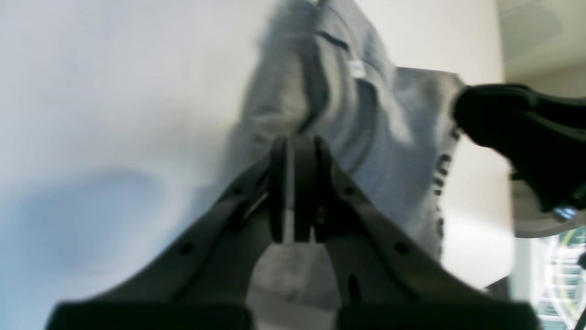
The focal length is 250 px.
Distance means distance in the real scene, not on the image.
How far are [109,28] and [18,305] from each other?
0.476 ft

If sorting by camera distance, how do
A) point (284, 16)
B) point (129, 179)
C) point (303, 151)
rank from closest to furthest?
1. point (303, 151)
2. point (129, 179)
3. point (284, 16)

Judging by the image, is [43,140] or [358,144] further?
[358,144]

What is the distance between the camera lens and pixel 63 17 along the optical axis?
5.06 inches

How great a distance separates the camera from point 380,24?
0.954 feet

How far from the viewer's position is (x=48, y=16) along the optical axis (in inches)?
4.92

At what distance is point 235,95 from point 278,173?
0.352ft

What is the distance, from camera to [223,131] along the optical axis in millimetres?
170

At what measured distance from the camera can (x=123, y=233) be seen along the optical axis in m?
0.132

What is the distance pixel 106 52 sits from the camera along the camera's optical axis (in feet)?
0.452

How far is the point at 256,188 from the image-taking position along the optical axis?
0.088 metres

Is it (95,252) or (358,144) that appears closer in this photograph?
(95,252)

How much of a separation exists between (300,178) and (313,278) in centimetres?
12.7

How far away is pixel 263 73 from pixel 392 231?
0.164 m

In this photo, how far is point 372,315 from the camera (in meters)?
0.039

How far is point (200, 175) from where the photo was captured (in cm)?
15.8

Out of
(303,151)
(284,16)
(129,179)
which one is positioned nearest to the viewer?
(303,151)

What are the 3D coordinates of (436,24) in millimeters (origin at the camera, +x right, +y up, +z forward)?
(212, 218, 377)

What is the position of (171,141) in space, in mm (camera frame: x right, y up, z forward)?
(-77, 16, 151)

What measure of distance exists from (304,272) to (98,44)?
0.637ft

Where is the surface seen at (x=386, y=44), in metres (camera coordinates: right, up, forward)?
(0.105, 0.145, 0.293)

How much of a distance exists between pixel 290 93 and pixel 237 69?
4.3 centimetres

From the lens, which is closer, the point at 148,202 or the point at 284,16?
the point at 148,202
